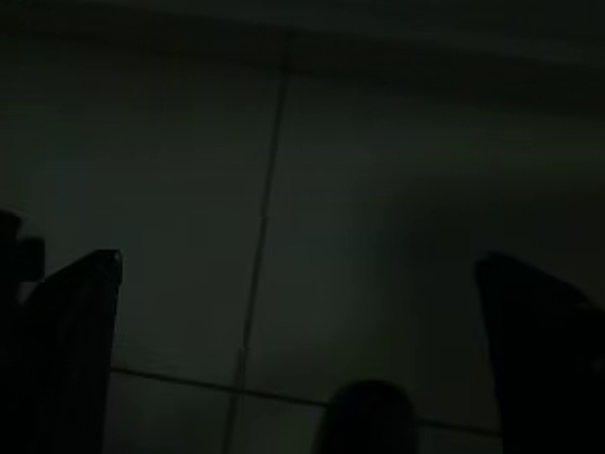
Is it the surface at column 74, row 360 or the surface at column 225, row 225 that's closer to the camera? The surface at column 74, row 360.
How far off is the surface at column 164, row 442 from the surface at column 74, row 360? A rough figure will do. 564 mm.
Checking: how far is the surface at column 164, row 442 from my camera right now? A rough figure will do. 622 mm.
